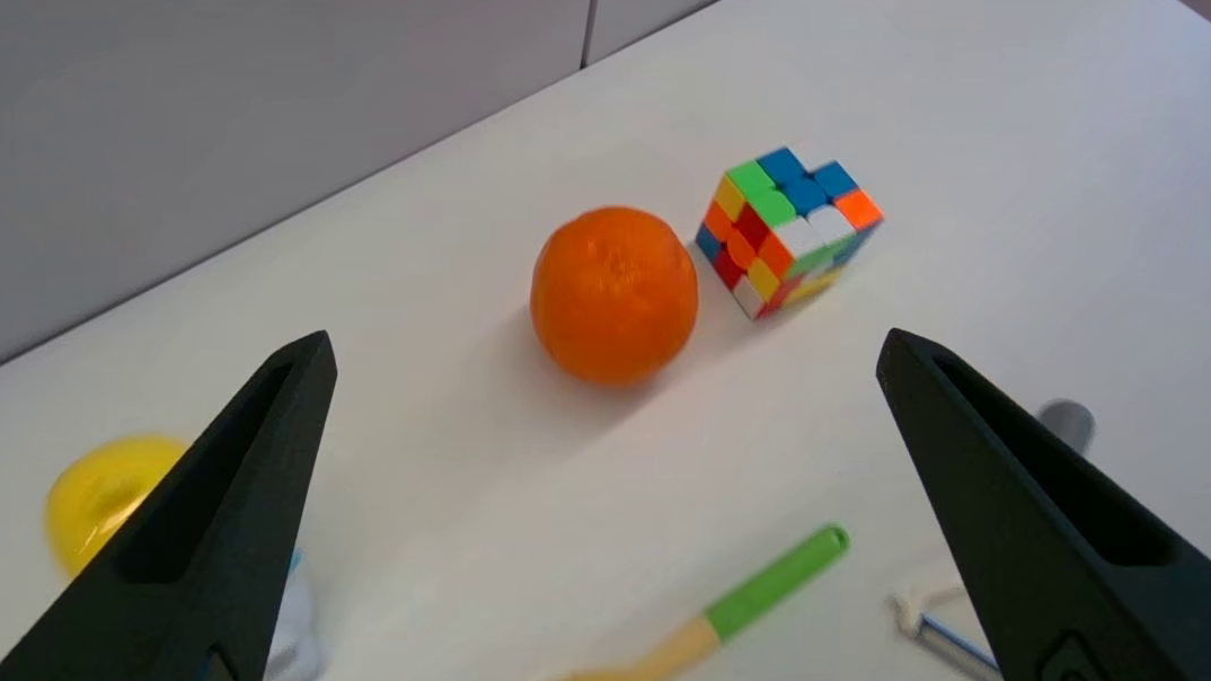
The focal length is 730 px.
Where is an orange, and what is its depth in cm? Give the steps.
Location: (613, 280)
Edges: (613, 206), (613, 385)
Span in pixels = 385 - 206 = 179 px
Physical span ≈ 7.6 cm
Depth = focal length × physical span / span in pixels = 730 × 7.6 / 179 = 31.0 cm
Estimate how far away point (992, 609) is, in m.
0.092
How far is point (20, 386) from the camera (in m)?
0.328
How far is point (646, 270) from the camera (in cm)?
29.9
